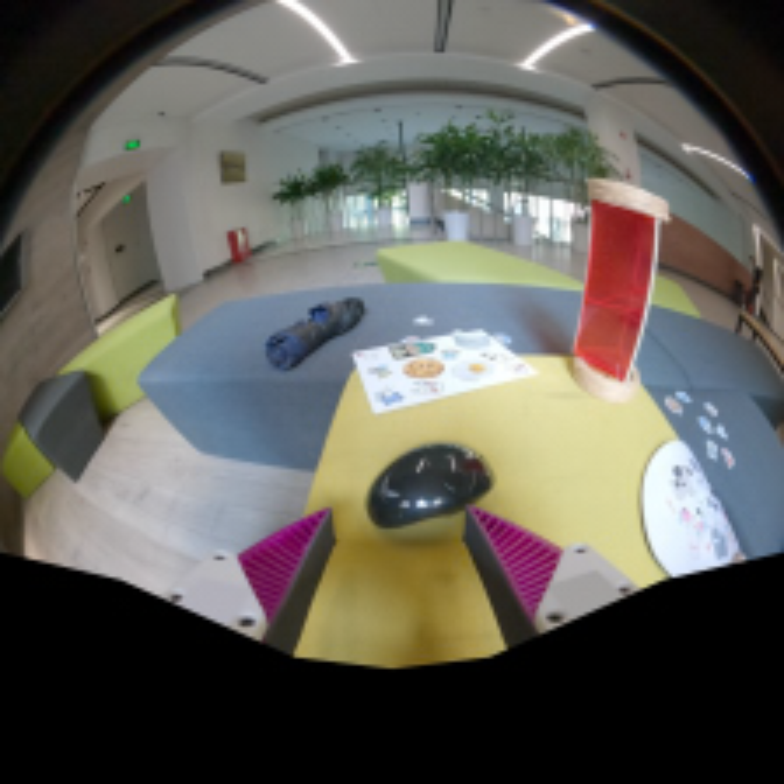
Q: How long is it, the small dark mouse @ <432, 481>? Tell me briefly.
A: 9.1 centimeters.
